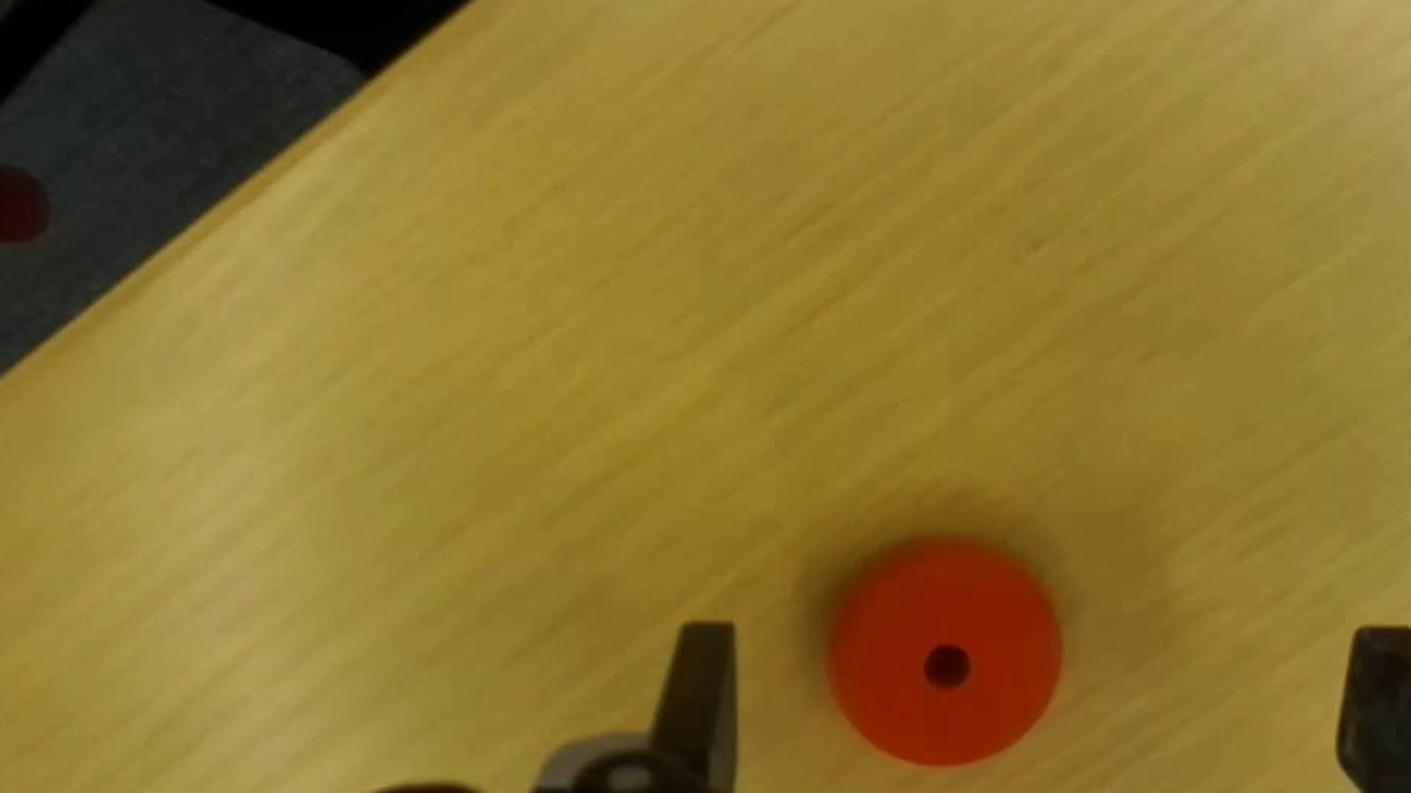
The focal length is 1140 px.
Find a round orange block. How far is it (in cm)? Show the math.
Pixel: (946, 616)
Edges: (826, 651), (1062, 651)
Apparent size = 1062 - 826 = 236 px
Physical size ≈ 3.7 cm
Distance from the camera = focal length × physical size / apparent size = 1140 × 3.7 / 236 = 17.9 cm
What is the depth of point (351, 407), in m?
0.177
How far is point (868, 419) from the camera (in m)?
0.179
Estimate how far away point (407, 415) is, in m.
0.177
